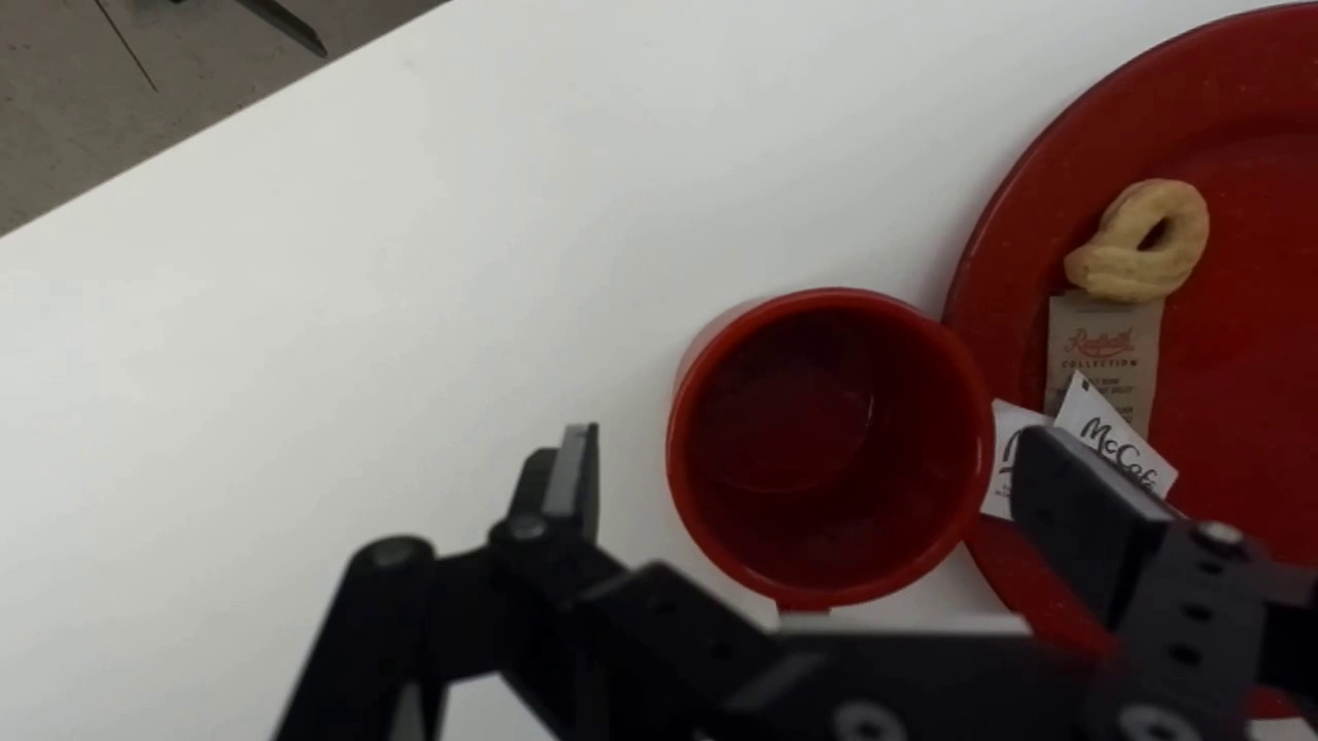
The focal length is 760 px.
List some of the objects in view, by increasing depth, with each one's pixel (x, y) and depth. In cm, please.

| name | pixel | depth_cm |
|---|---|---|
| red plate | [1227, 108] | 26.4 |
| brown sugar packet | [1114, 346] | 28.3 |
| red mug | [827, 449] | 29.3 |

